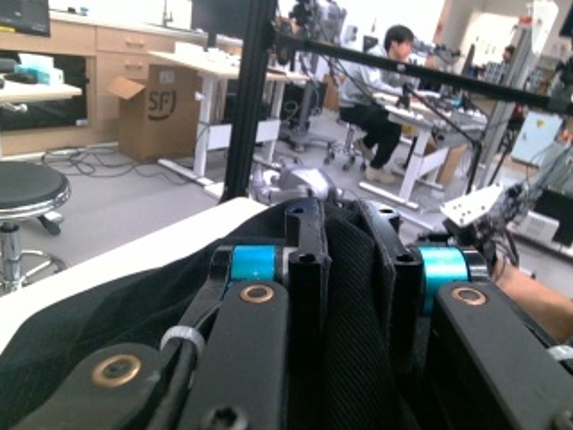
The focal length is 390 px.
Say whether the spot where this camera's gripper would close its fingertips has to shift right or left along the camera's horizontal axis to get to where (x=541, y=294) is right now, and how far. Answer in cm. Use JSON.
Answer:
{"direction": "right", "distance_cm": 29.1}

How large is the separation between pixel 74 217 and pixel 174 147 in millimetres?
1106

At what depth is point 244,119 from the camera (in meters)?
1.59

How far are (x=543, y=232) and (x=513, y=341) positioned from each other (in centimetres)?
319.3

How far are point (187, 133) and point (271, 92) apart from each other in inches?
28.30

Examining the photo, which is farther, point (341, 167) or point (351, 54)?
point (341, 167)

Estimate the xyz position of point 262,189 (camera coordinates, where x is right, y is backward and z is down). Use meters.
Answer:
(-0.151, -2.487, -0.165)

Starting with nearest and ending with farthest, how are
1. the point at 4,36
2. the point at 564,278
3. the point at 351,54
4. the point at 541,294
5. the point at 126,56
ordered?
the point at 541,294, the point at 351,54, the point at 4,36, the point at 564,278, the point at 126,56

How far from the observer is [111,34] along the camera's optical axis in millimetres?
2733

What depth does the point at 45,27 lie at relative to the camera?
5.678 ft

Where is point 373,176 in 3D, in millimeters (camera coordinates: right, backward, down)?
(797, -3533, -352)

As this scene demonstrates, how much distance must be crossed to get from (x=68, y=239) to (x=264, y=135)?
5.197 ft

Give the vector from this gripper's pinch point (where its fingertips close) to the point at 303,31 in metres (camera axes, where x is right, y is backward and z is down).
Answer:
(0.048, -1.280, -0.668)

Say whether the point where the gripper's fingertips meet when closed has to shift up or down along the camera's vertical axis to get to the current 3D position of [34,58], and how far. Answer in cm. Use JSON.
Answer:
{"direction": "up", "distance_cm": 64.7}

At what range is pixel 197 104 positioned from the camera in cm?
293.5

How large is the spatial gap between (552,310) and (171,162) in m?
2.69

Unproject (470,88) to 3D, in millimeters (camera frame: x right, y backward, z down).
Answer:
(523, -1083, -360)

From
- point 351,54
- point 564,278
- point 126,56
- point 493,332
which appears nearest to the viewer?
point 493,332

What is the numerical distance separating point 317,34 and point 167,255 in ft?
3.59

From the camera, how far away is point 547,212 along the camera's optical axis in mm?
2655

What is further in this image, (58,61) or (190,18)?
(190,18)

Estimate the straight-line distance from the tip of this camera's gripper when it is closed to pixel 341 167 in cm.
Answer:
358.6

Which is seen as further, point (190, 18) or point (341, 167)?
point (341, 167)

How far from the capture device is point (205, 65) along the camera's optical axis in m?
2.43

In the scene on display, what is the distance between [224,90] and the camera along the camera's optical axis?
2.74m

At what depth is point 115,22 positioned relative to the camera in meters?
2.73

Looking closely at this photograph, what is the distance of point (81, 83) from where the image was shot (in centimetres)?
269.9
